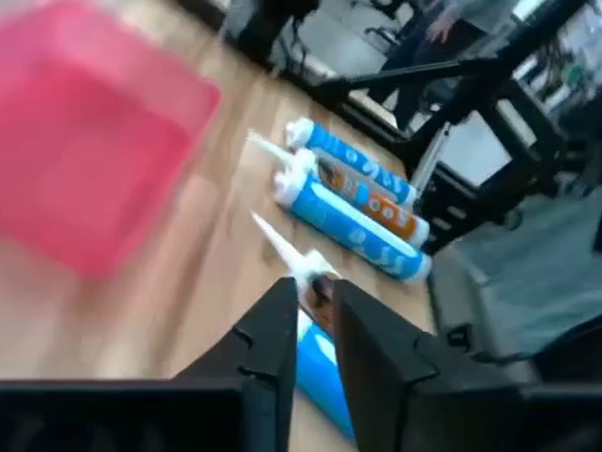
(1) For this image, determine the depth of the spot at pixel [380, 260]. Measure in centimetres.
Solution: Looks like 52.4cm.
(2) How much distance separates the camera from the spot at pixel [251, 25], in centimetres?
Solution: The spot at pixel [251, 25] sits about 68.0cm away.
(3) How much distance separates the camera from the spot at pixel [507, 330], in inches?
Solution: Roughly 95.4in from the viewpoint.
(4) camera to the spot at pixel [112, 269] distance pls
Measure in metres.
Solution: I'd say 0.304m.
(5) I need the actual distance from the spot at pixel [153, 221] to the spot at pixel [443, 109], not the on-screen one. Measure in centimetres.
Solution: My estimate is 59.1cm.
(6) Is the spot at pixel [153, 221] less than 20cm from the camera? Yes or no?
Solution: no
